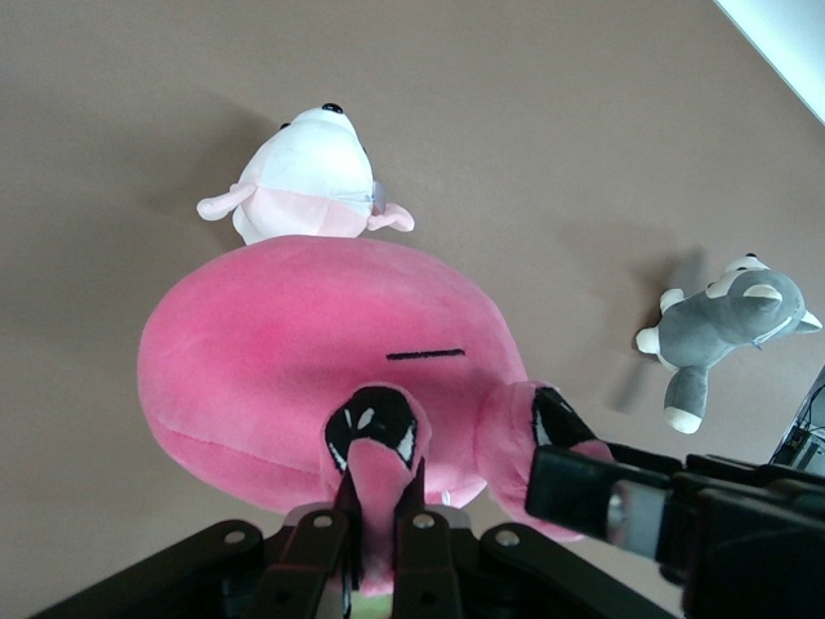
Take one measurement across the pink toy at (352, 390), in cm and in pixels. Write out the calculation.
Real size ≈ 17.0 cm
Edge pixels: (189, 277), (563, 538)
Apparent size = √((563 - 189)² + (538 - 277)²) = 456 px
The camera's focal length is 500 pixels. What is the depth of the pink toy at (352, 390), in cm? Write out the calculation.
Depth = focal length · real size / apparent size = 500 · 17.0 / 456 = 18.6 cm
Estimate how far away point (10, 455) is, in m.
0.471
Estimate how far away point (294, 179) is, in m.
0.358
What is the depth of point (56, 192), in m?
0.431
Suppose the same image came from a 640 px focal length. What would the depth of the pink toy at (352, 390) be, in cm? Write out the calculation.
Depth = focal length · real size / apparent size = 640 · 17.0 / 456 = 23.9 cm
